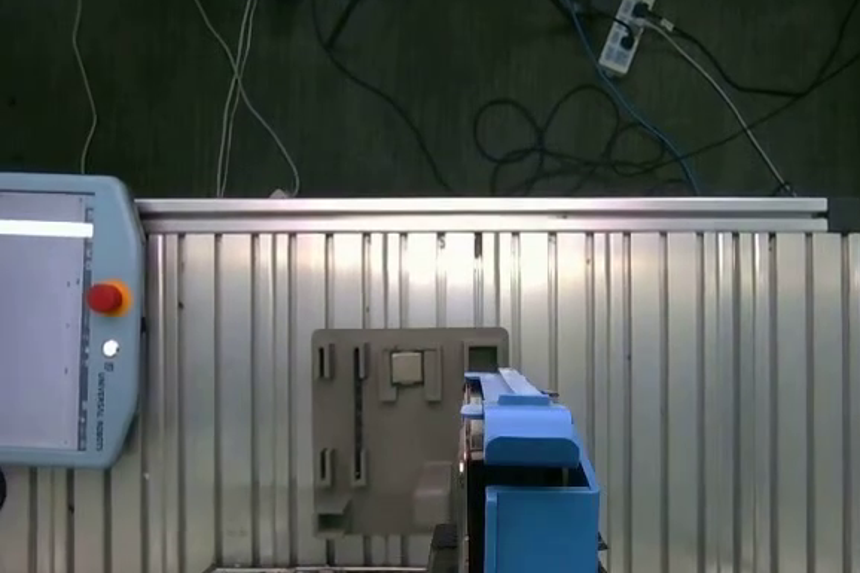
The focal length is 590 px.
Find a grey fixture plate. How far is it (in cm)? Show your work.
Location: (395, 423)
Edge pixels: (409, 329), (409, 535)
Apparent size = 535 - 329 = 206 px
Actual size ≈ 21.8 cm
Depth = focal length × actual size / apparent size = 590 × 21.8 / 206 = 62.4 cm
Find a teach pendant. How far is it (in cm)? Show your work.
Location: (60, 319)
Edge pixels: (72, 176), (72, 466)
Apparent size = 466 - 176 = 290 px
Actual size ≈ 29.5 cm
Depth = focal length × actual size / apparent size = 590 × 29.5 / 290 = 60.0 cm
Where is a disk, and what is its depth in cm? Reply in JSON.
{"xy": [536, 518], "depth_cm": 10.9}
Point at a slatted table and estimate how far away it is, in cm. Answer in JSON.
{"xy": [685, 378], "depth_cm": 63.6}
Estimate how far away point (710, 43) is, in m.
1.480
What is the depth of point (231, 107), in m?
1.480
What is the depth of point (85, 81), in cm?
148.6
